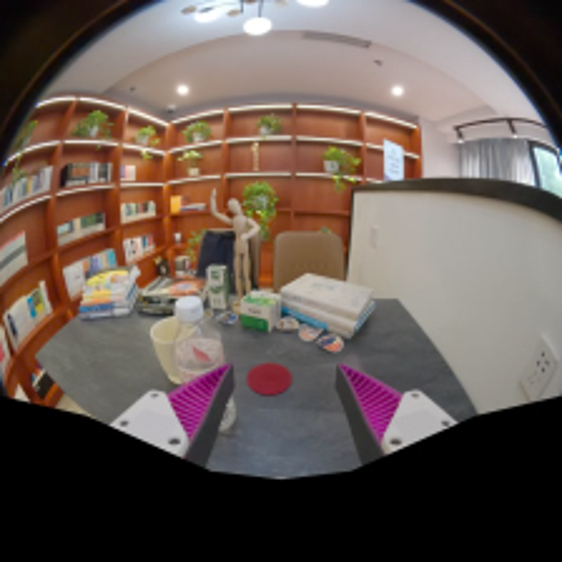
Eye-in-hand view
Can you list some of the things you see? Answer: Table, books, bottle, cup, wooden figure, plants, shelves, chair
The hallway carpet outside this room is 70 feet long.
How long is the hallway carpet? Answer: The hallway carpet is 70 feet long.
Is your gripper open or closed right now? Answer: My gripper is open.
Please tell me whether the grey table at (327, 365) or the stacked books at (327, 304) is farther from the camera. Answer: The stacked books
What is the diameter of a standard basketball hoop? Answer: 18 inches, about 46 cm
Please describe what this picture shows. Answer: A dark grey table holds books, small boxes, a clear bottle and a wooden mannequin, with wooden bookshelves and green plants behind it.
